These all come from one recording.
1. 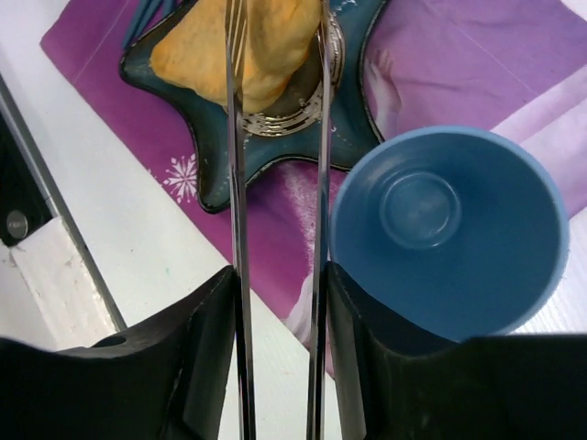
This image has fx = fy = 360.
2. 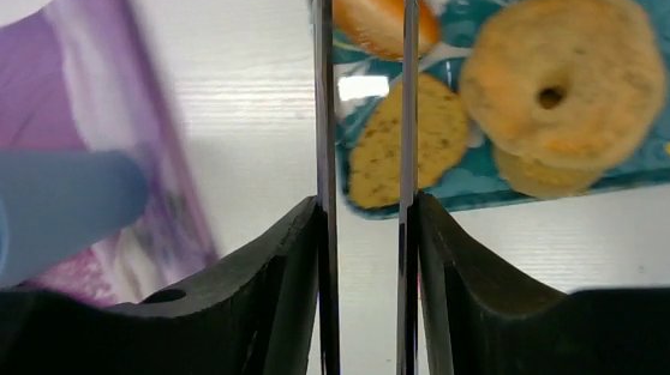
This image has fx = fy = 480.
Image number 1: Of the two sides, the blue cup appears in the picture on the right.
